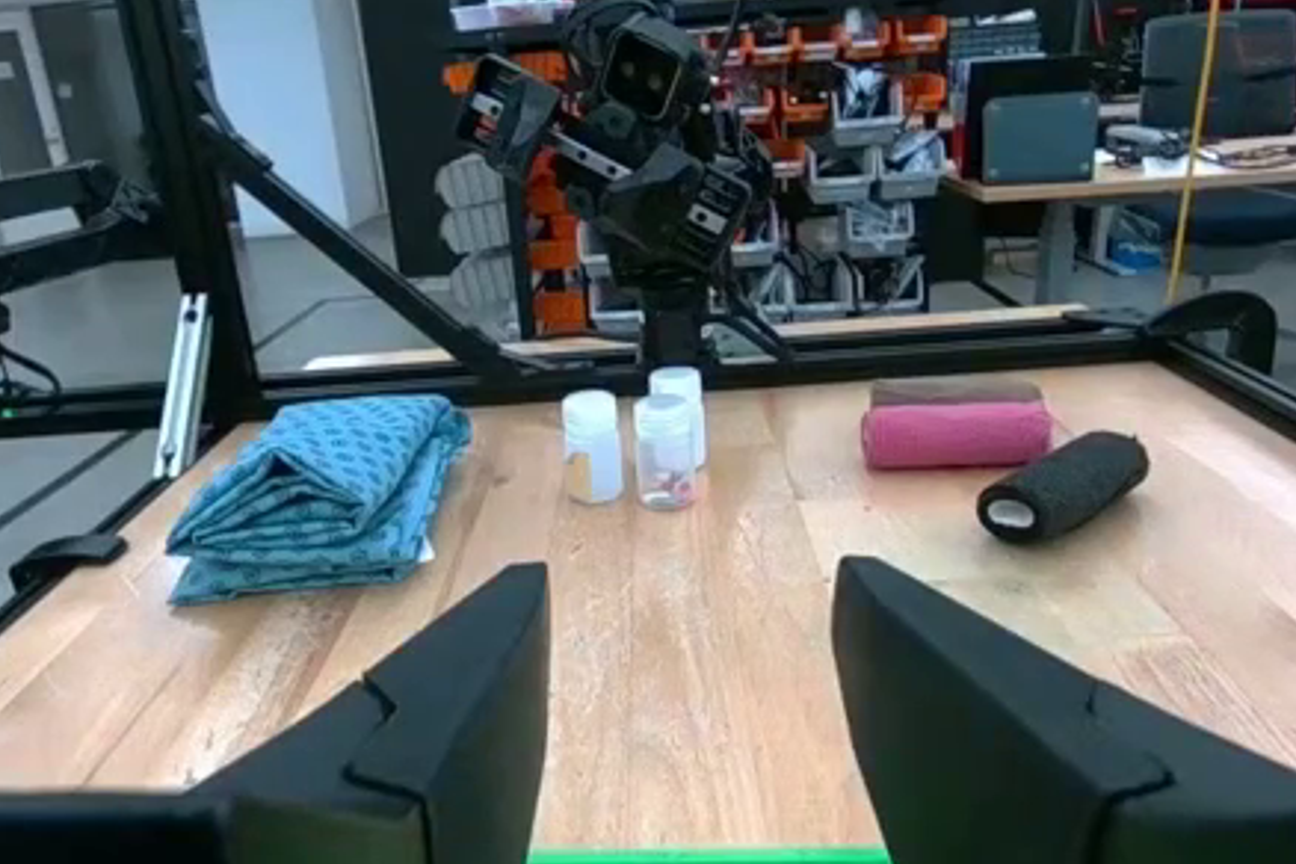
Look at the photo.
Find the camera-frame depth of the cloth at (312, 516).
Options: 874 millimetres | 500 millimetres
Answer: 500 millimetres
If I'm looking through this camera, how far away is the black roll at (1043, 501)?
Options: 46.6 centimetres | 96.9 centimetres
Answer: 46.6 centimetres
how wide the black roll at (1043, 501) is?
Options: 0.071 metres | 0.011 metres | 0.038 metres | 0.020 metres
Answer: 0.038 metres
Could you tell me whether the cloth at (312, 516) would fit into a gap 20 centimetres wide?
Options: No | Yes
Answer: Yes
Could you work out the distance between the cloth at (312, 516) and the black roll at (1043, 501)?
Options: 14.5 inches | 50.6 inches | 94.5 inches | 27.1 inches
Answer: 14.5 inches
